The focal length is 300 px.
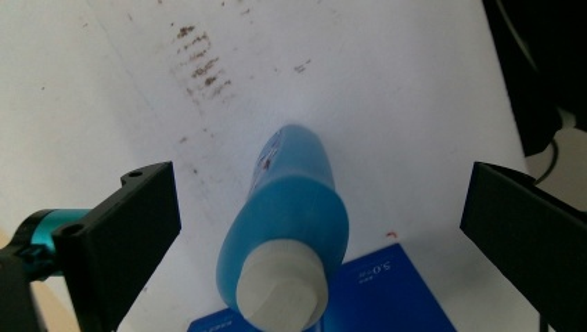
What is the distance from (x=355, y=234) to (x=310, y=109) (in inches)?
5.30

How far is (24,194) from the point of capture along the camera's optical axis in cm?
29.2

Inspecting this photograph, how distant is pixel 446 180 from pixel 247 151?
197 millimetres

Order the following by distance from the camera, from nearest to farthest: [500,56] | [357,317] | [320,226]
[320,226], [357,317], [500,56]

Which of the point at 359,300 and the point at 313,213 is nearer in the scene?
the point at 313,213

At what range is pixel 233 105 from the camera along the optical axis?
273 millimetres

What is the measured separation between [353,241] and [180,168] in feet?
0.616

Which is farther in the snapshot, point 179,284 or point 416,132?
point 179,284

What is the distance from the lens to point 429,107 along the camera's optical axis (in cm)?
27.7

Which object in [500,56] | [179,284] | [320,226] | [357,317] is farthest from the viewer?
[179,284]

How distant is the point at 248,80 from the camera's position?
10.53 inches

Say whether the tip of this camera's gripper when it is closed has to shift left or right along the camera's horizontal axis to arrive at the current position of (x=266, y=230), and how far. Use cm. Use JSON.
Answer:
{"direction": "left", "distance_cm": 2.1}

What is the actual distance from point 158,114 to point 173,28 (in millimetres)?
76

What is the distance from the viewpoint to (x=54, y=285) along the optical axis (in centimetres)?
31.5

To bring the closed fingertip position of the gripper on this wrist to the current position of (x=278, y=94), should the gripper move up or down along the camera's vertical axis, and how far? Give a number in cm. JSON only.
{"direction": "up", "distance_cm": 7.2}

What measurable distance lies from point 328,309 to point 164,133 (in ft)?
0.719

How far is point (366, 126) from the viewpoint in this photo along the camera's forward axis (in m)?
0.280

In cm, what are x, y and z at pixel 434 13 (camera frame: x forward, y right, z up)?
(25.6, 12.1, 13.2)

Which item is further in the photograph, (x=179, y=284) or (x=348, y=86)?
(x=179, y=284)

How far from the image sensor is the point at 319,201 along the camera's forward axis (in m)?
0.127

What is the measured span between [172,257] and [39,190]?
144 mm

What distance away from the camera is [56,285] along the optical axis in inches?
12.40

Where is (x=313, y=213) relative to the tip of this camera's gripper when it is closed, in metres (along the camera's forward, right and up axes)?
(0.011, -0.001, -0.012)

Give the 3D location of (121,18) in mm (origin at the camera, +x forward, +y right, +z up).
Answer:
(253, -147, 126)

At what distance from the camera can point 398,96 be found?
0.899 ft

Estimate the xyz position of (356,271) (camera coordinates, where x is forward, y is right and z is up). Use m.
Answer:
(0.296, 0.062, -0.104)

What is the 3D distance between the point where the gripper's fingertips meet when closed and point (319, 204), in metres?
0.016
